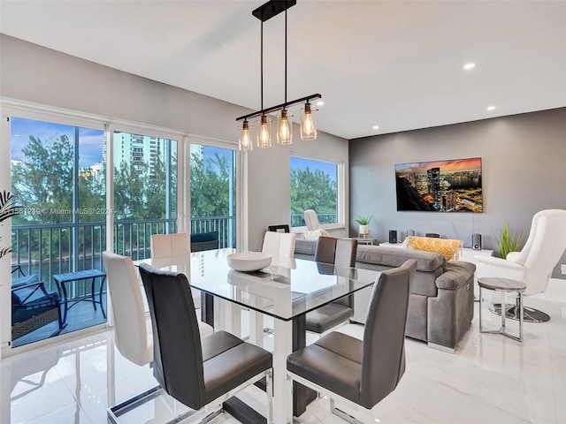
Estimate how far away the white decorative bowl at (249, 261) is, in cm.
224.6
